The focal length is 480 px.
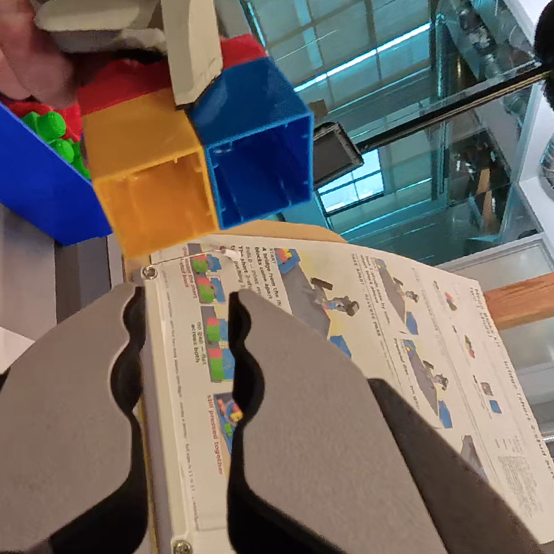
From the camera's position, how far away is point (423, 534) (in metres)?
0.069

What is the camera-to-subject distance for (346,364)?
0.101 meters

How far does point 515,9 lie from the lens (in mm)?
3531

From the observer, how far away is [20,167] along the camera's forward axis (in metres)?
0.433

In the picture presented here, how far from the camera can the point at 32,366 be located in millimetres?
87

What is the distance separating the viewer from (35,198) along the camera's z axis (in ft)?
1.564

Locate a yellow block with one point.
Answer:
[148, 181]

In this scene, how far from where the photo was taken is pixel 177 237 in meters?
0.152

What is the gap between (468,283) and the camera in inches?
24.72

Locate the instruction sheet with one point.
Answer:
[390,368]
